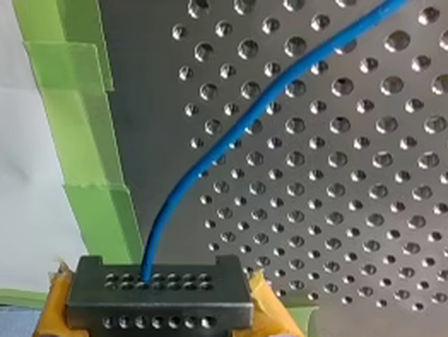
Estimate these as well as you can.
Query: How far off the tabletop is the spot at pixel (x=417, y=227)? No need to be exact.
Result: It's 0 centimeters up.
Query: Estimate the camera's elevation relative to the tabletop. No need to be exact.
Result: The camera is at 22 centimeters.
